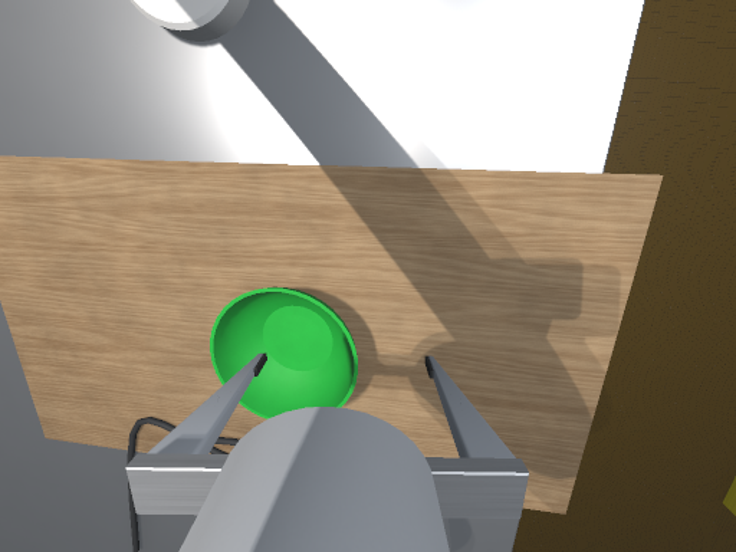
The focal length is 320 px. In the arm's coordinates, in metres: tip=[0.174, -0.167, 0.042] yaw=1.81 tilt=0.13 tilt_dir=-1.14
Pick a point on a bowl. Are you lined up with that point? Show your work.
Bowl: pixel (291, 347)
Spot straight below the gripper: (370, 291)
Offset right in the picture ≈ -0.071 m
Offset up in the picture ≈ -0.057 m
Picture right, in the arm's axes = (cos(yaw), sin(yaw)) = (cos(1.81), sin(1.81)) = (-0.237, 0.972)
Picture up, in the arm's axes = (-sin(yaw), cos(yaw)) = (-0.972, -0.237)
Move = offset right × picture right + offset up × picture up = -0.071 × (-0.237, 0.972) + (-0.057) × (-0.972, -0.237) = (0.072, -0.056) m
Target = tip + move = (0.174, -0.167) + (0.072, -0.056) = (0.246, -0.223) m
Length of the move = √(0.072² + (-0.056)²) = 0.091 m
Lined up (within 0.02 m)? 0.091 ≥ 0.02, so no
